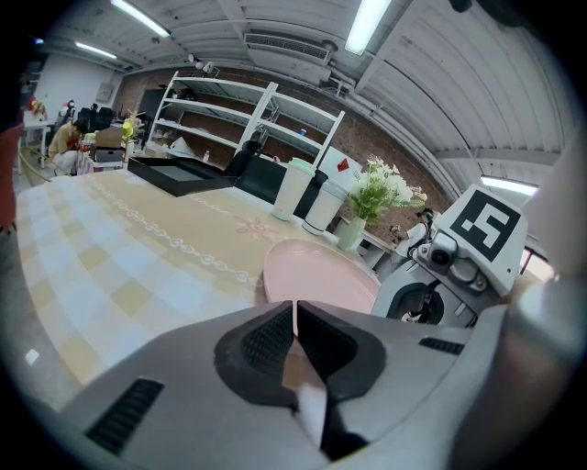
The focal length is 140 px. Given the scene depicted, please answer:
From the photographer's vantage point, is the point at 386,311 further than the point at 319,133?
No

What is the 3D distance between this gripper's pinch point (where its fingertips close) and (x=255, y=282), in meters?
0.08

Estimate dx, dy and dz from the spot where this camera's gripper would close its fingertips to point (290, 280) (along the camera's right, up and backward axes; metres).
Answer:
(-0.013, -0.014, -0.086)

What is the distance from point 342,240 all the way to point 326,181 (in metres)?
0.21

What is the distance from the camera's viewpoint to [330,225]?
2.49 m

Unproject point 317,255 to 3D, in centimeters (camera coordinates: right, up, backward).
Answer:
(5.1, -4.6, -29.0)

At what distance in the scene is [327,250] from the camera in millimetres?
302

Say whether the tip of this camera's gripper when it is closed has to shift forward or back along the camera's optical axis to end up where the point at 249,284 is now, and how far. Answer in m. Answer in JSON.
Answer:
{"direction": "forward", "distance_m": 0.053}

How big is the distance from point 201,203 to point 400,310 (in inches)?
15.42

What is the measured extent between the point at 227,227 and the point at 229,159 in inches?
92.48

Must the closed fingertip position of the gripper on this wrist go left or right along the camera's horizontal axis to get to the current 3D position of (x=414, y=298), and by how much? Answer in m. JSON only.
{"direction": "right", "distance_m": 0.119}

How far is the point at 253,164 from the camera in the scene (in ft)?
4.15

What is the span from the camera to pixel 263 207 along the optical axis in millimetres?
475

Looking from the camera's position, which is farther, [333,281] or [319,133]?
[319,133]

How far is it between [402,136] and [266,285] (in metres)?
2.99

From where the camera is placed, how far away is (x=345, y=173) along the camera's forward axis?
1656 millimetres

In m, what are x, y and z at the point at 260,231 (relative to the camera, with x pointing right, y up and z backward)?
(-0.074, 0.005, -0.298)

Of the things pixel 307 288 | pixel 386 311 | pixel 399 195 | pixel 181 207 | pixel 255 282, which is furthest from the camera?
pixel 399 195

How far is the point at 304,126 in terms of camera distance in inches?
76.98

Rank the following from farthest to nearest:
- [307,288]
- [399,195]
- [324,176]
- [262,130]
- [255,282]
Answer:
1. [262,130]
2. [324,176]
3. [399,195]
4. [307,288]
5. [255,282]

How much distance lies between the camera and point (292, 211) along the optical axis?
45.2 cm

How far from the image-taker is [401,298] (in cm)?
11.2

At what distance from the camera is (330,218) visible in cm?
45.8

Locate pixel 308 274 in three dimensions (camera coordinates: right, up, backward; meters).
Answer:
(0.026, -0.069, -0.234)

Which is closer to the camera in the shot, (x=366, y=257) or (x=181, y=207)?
(x=181, y=207)

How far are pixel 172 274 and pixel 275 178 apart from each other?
138.0cm

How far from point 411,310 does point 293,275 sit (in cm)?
16.4
